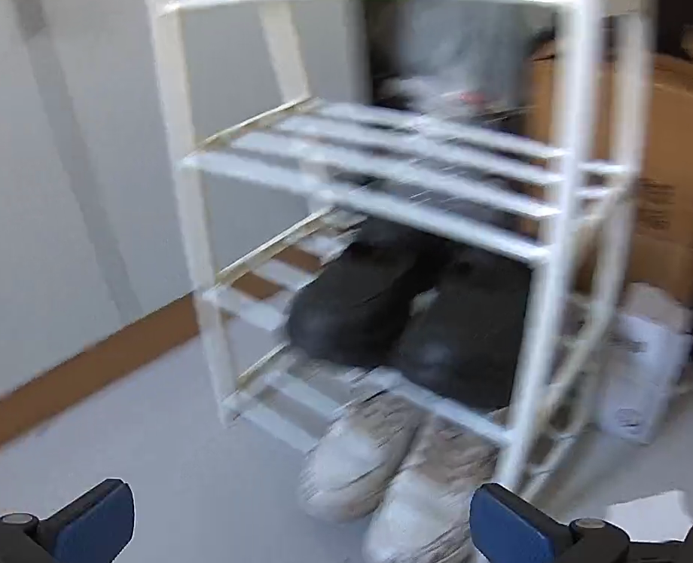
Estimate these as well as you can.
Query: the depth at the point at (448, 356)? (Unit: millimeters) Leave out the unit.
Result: 438
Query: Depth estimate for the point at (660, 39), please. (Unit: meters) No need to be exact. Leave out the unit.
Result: 0.68
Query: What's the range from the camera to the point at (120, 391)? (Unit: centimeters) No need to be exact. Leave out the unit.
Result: 83
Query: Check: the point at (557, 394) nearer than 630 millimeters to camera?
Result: yep
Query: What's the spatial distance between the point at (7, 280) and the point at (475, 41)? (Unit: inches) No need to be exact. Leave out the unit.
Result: 32
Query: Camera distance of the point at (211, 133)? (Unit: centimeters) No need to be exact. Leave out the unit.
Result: 78
